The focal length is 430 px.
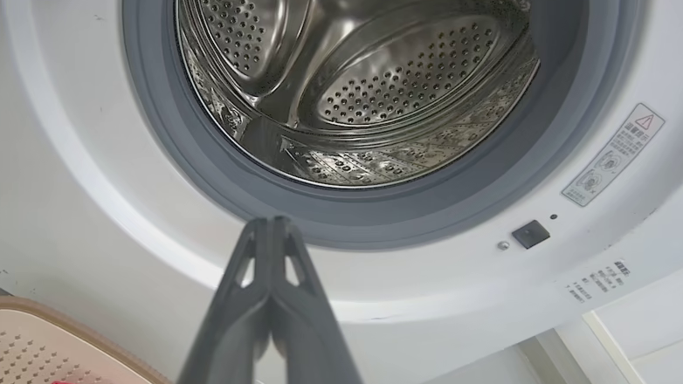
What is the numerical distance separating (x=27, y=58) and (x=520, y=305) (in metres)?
0.46

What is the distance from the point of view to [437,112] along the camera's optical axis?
74.8 cm

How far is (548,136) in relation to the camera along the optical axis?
1.087 ft

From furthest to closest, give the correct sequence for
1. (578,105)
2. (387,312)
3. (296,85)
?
1. (296,85)
2. (387,312)
3. (578,105)

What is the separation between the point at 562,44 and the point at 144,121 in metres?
0.32

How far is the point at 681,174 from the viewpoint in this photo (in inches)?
12.91

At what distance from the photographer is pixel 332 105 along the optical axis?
73.6 cm

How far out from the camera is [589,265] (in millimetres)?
373

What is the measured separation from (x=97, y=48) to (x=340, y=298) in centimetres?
31.0

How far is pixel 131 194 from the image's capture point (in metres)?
0.37

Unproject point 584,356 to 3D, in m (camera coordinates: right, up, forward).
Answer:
(0.939, -0.644, 1.777)

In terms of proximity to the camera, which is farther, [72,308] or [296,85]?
[296,85]

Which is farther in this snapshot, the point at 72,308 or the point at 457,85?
the point at 457,85

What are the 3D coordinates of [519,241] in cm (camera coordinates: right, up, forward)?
(14.8, -4.2, 38.7)

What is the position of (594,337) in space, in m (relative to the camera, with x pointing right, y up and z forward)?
(0.962, -0.561, 1.758)

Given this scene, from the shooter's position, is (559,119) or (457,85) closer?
(559,119)

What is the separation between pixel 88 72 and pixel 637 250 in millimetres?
449

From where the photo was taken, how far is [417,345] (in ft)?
1.45

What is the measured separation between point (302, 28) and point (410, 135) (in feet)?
0.81

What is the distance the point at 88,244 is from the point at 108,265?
0.097 feet

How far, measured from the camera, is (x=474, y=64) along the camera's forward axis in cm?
71.1

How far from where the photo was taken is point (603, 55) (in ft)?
0.97

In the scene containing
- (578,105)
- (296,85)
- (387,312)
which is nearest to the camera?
(578,105)
